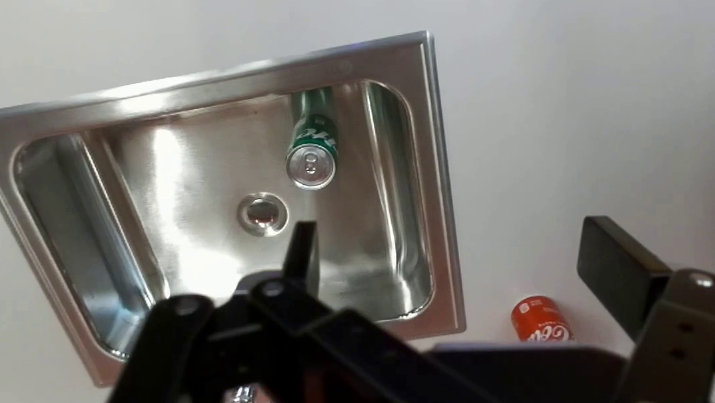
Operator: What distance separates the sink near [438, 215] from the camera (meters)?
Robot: 0.538 meters.
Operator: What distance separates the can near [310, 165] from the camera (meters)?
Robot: 0.533 meters.
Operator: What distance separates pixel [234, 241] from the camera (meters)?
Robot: 0.663 meters.
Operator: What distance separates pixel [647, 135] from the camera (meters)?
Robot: 0.511 meters.
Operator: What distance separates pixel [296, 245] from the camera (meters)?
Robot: 0.141 meters.
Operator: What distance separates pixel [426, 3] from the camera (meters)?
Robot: 0.441 meters.
